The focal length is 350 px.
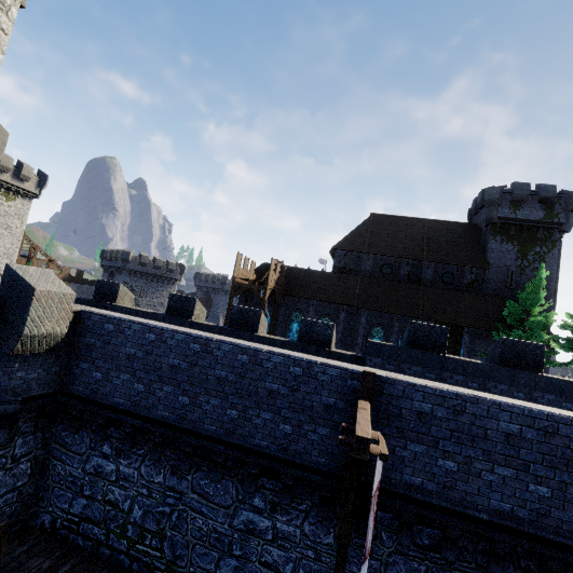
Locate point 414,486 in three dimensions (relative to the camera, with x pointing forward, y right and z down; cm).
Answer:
(846, 303, 470)

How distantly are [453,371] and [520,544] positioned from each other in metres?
4.82

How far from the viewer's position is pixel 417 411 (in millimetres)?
8610

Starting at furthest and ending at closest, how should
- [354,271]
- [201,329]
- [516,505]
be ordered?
[354,271]
[201,329]
[516,505]

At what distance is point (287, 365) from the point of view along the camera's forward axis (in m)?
9.38

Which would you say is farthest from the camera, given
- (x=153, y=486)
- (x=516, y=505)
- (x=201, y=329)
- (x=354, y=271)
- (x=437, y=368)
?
(x=354, y=271)

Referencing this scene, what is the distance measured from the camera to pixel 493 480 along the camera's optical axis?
812cm

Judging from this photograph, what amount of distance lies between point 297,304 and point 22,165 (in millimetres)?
36390

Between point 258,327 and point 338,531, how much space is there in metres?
7.38

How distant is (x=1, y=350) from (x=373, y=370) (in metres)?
9.70

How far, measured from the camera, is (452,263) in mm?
34757

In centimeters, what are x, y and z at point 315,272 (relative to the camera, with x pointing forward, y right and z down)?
(3660, 305, -157)

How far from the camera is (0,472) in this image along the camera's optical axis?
997 centimetres

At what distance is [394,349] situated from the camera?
12308mm

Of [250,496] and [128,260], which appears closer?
[250,496]

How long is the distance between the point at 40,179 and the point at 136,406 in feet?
148

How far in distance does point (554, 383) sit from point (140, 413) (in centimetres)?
1269

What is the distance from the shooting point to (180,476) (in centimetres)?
1021

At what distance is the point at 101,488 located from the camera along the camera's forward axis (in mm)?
10705

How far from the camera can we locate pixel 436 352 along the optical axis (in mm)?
12592

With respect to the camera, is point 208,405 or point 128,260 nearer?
point 208,405

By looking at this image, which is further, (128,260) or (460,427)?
(128,260)

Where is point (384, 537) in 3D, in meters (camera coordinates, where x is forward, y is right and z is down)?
(8.92, 2.43, 6.22)
